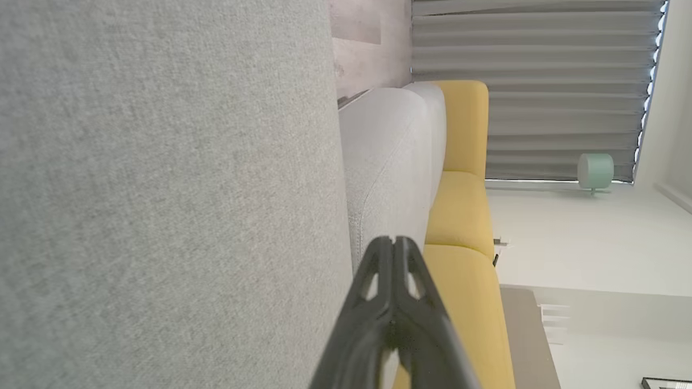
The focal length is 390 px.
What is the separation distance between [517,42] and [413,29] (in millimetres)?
899

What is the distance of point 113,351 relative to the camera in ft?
0.423

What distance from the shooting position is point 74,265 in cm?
11.7

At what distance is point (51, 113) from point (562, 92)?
12.558 feet

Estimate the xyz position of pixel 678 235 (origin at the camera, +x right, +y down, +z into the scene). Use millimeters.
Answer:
(2180, 265, 2302)

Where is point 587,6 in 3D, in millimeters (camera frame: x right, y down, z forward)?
(1964, -1545, 3036)

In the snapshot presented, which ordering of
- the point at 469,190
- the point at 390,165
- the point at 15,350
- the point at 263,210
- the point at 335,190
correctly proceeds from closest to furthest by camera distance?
the point at 15,350 < the point at 263,210 < the point at 335,190 < the point at 390,165 < the point at 469,190

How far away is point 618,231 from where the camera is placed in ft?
7.986

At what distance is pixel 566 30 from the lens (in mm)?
3132

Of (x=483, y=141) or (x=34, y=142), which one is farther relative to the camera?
(x=483, y=141)

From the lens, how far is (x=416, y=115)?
127.0cm

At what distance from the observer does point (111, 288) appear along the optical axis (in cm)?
12.8

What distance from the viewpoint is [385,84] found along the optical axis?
95.11 inches

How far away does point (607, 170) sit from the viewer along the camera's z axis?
2.877 meters

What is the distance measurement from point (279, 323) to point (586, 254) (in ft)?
8.010

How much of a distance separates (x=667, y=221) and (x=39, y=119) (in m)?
3.368

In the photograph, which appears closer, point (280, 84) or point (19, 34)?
point (19, 34)

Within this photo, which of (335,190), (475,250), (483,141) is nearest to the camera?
(335,190)

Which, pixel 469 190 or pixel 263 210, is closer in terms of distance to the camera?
pixel 263 210

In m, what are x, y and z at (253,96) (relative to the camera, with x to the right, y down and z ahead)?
(-0.045, -0.049, 0.207)

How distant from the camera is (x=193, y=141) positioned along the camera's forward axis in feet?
0.538

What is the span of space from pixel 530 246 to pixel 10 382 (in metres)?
2.549

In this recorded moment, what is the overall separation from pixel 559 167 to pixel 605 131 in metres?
0.487
